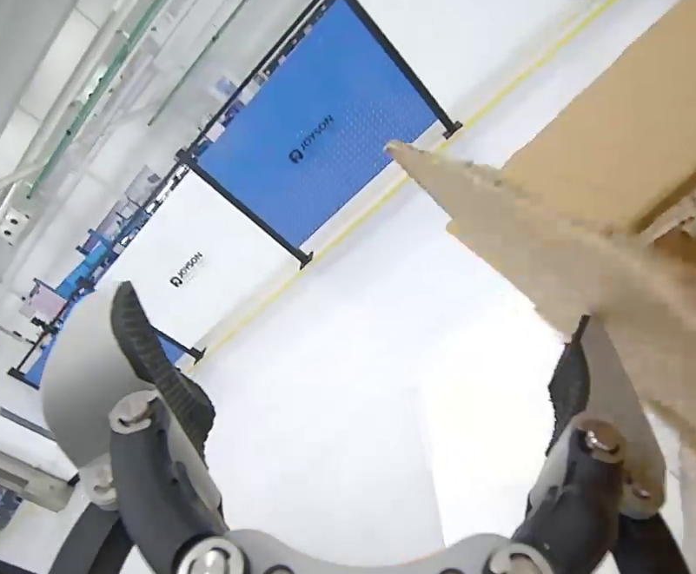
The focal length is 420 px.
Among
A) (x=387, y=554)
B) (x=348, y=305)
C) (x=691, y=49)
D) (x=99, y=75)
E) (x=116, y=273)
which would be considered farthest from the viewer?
(x=99, y=75)

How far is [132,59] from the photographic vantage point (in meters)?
8.272

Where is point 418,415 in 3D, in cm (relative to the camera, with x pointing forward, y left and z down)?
(140.8, -24.2, 44.2)

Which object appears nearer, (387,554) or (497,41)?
(387,554)

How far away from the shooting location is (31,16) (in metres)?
6.095

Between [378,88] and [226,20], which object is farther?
[226,20]

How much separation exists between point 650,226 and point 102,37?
937.4 cm

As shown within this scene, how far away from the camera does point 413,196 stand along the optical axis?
268.6 cm

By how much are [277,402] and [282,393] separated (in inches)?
2.04

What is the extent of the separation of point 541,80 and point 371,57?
3.306 ft

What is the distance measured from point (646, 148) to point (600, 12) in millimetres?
2932

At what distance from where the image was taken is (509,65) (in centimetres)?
257.4

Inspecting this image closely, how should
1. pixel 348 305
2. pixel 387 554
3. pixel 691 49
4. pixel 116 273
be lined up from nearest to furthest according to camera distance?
1. pixel 691 49
2. pixel 387 554
3. pixel 348 305
4. pixel 116 273

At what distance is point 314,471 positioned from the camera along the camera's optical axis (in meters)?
1.602

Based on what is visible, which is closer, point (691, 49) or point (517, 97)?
point (691, 49)

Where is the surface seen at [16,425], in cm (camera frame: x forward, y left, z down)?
(355.7, 290.8, 120.5)

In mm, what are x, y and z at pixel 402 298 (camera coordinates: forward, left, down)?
(1961, -259, 54)

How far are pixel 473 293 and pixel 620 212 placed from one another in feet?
4.781

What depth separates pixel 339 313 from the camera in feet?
7.642

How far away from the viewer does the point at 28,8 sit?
5963mm

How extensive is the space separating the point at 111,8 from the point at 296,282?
731.6 centimetres

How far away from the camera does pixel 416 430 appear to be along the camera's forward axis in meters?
1.373

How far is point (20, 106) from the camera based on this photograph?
7.555 metres
